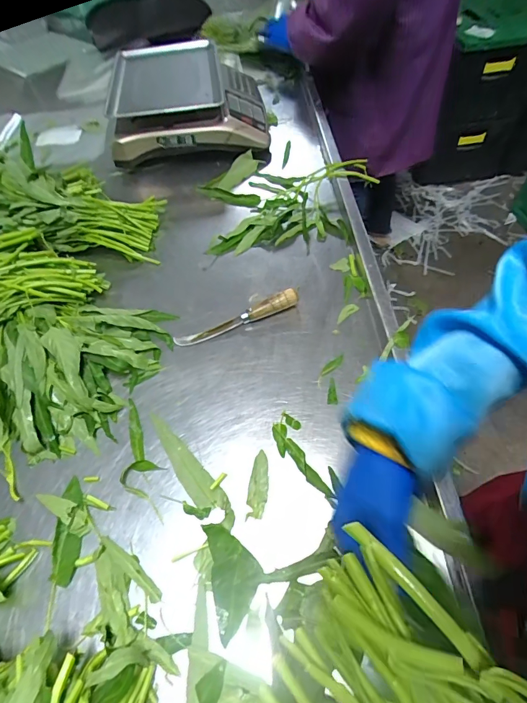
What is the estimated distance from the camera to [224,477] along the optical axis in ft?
1.624

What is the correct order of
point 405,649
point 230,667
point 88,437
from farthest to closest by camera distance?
point 88,437 > point 230,667 > point 405,649

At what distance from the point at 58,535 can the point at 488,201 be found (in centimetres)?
213.6

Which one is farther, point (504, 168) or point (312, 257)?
point (504, 168)

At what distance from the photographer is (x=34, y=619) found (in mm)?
431

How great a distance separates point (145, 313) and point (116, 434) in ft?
0.659

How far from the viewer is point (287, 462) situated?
1.656ft

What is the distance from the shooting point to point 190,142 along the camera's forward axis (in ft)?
2.604

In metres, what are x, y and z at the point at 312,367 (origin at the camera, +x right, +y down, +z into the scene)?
(0.070, 0.023, 0.576)

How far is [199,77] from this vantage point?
92.0 centimetres

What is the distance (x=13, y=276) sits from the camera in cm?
60.3

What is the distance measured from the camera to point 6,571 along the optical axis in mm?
452

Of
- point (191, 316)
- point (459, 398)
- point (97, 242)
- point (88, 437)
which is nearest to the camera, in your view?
point (459, 398)

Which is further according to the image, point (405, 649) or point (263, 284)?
point (263, 284)

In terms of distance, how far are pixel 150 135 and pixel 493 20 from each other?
144.7 centimetres

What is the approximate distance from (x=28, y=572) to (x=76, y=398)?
208 mm

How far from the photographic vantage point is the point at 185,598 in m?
0.429

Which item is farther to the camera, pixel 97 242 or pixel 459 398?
pixel 97 242

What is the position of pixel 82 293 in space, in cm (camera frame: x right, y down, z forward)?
(-28.5, -9.1, 62.5)

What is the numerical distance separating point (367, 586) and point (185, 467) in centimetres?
29.1

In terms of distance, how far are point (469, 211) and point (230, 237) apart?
159.9 cm

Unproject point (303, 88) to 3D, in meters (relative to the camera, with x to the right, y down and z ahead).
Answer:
(0.101, -0.663, 1.005)

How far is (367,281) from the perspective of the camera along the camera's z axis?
638mm
